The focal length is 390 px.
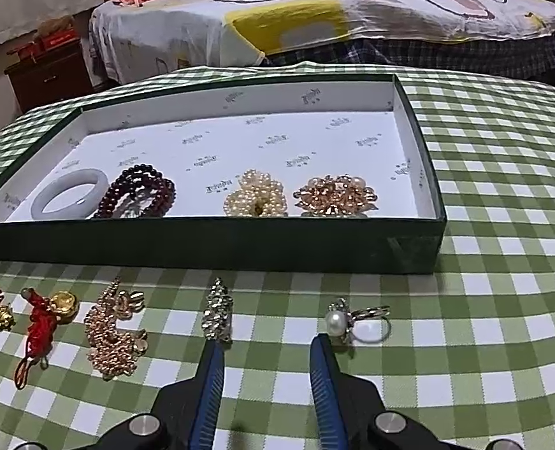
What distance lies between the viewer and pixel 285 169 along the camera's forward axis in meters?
0.272

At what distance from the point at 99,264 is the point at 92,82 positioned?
2.447 m

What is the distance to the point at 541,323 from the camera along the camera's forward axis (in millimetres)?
149

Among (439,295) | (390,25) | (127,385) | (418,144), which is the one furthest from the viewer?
(390,25)

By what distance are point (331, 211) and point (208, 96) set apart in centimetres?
20.4

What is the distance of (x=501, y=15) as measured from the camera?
33.66 inches

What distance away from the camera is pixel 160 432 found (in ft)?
0.215

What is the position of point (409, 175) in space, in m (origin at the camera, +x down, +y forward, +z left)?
(-0.034, 0.250, -0.088)

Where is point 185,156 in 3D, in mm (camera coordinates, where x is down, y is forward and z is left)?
(-56, 308, 74)

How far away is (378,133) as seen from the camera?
0.988 ft

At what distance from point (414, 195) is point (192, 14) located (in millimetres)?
608

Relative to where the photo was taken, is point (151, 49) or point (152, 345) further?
point (151, 49)

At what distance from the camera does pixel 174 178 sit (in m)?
0.284

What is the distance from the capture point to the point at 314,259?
7.35 inches

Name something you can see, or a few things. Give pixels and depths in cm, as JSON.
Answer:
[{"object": "bed", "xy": [341, 10], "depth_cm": 60.8}]

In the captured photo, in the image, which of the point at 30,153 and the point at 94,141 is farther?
the point at 94,141

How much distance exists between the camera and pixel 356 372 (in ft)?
0.483

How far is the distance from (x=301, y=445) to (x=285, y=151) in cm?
21.6
